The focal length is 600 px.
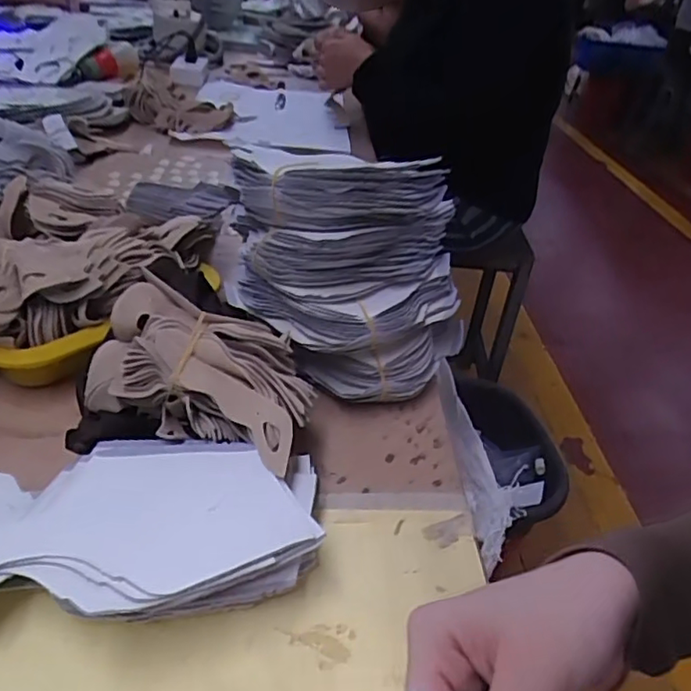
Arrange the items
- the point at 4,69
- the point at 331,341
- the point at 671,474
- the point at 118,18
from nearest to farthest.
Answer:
1. the point at 331,341
2. the point at 4,69
3. the point at 671,474
4. the point at 118,18

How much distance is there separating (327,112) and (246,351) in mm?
1030

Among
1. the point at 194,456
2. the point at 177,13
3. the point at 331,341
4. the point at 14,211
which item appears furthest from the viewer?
the point at 177,13

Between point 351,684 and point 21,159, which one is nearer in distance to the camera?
point 351,684

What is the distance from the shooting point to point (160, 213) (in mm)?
572

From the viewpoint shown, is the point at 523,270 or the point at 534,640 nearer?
the point at 534,640

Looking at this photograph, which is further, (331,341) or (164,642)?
(331,341)

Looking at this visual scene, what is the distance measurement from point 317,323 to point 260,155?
79.6 centimetres

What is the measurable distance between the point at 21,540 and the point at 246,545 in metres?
0.111

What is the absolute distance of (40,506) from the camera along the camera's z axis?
0.313 metres

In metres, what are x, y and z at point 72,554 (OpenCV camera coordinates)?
(-0.133, 0.102, 0.293)

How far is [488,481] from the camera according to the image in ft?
2.285

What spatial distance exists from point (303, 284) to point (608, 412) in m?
1.474

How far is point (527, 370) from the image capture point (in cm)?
176.6

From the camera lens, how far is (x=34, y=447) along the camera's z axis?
39.7 cm

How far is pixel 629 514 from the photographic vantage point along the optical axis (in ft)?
4.443

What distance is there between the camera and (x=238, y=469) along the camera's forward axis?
1.117ft

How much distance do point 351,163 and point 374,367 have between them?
25.7 centimetres

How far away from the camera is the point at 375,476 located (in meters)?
0.407

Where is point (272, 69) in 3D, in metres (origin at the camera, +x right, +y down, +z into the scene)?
(-0.207, -0.780, 1.707)

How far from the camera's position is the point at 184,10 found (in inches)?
64.24

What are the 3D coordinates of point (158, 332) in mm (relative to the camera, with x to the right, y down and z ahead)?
(-113, -8, 364)
